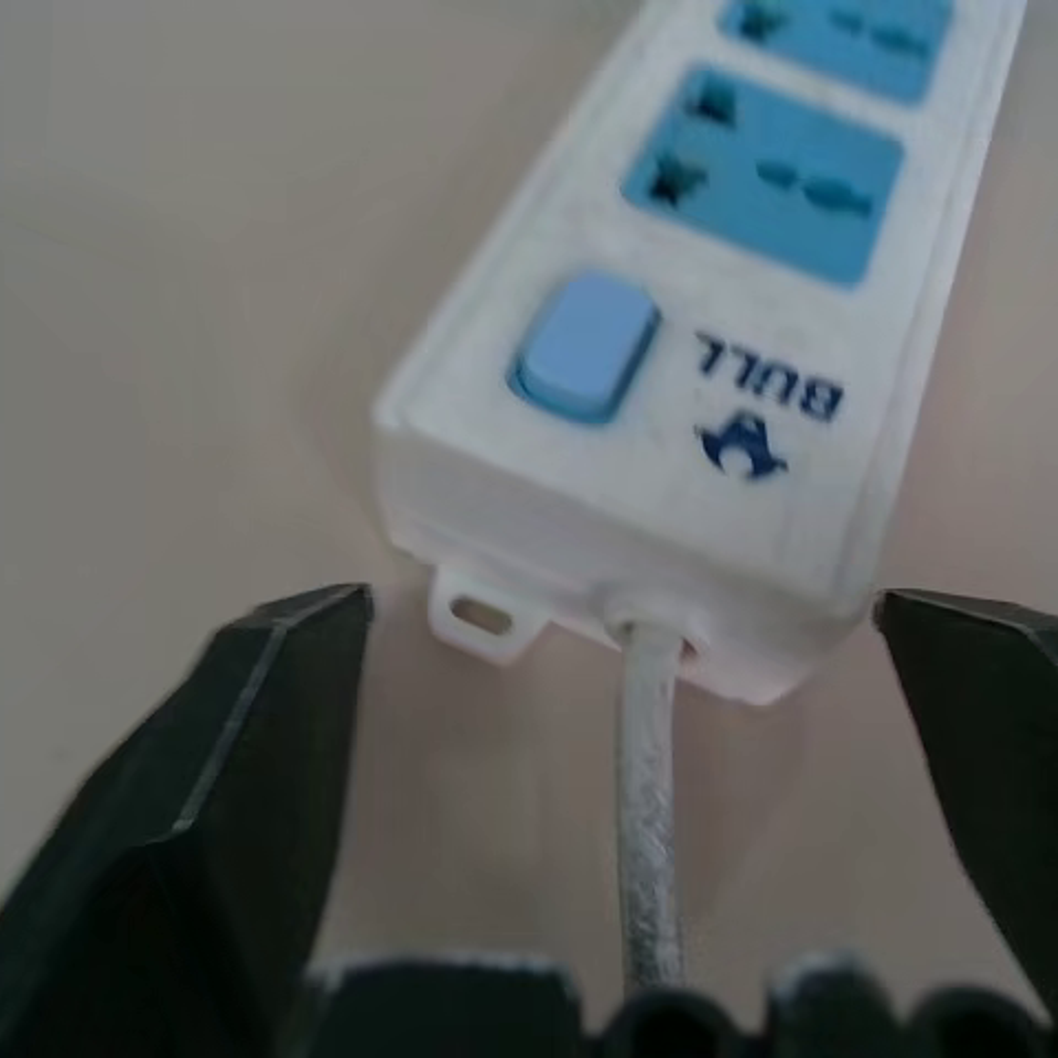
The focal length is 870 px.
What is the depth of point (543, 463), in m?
0.100
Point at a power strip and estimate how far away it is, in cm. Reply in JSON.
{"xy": [649, 417], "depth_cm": 10.5}
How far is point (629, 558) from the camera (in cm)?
10.4
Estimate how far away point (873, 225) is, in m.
0.127
